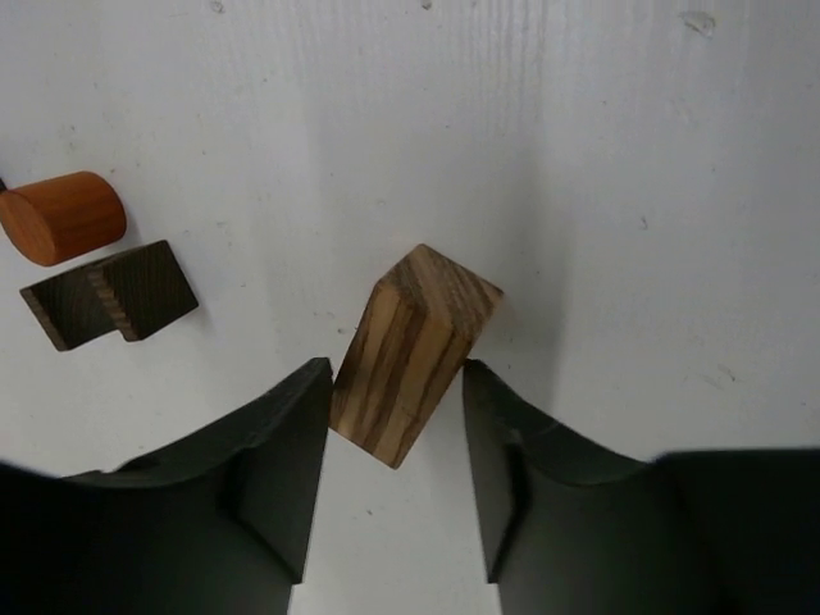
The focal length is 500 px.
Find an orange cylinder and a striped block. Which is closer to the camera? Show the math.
Orange cylinder: pixel (62, 218), depth ≈ 17.5 cm
Striped block: pixel (413, 346), depth ≈ 13.0 cm
Compare the depths: 13.0 < 17.5
Answer: striped block
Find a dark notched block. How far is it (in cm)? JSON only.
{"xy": [109, 295], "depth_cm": 17.5}
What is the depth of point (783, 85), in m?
0.098
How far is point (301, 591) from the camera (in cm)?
28.0
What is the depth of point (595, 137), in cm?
11.6
